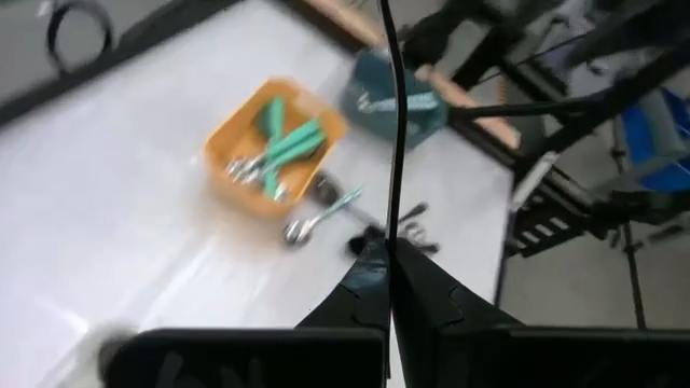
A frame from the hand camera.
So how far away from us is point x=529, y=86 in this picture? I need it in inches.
roughly 40.6 inches
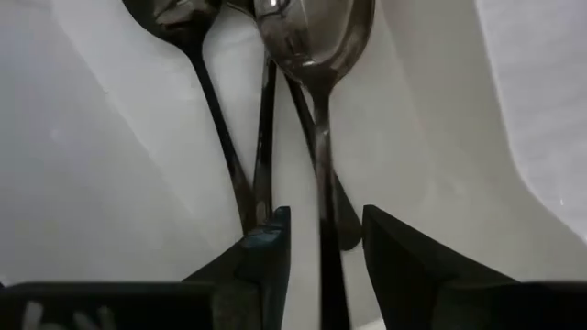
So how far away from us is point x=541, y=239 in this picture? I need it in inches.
roughly 7.1 inches
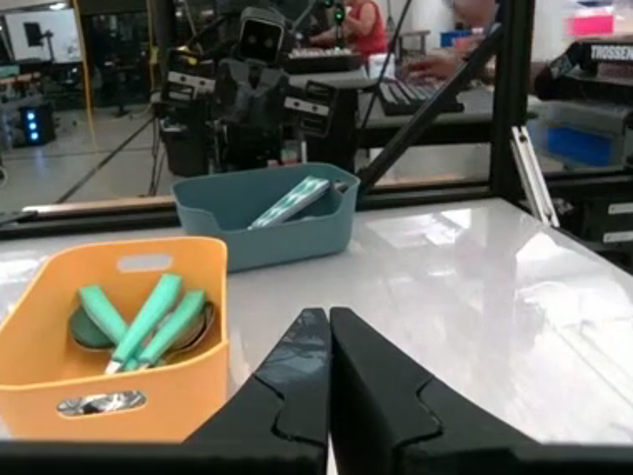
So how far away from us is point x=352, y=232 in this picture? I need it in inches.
roughly 24.9 inches
